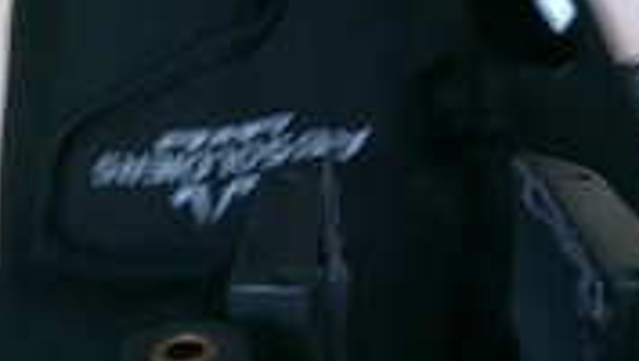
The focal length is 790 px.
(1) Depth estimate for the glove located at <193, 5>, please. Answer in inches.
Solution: 6 inches.
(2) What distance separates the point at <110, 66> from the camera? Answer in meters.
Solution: 0.15 meters.
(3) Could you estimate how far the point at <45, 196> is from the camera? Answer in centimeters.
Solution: 14 centimeters.
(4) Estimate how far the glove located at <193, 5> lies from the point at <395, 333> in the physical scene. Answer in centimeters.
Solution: 7 centimeters.
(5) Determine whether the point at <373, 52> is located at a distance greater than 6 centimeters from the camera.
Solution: Yes.
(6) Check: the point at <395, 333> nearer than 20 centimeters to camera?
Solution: Yes.
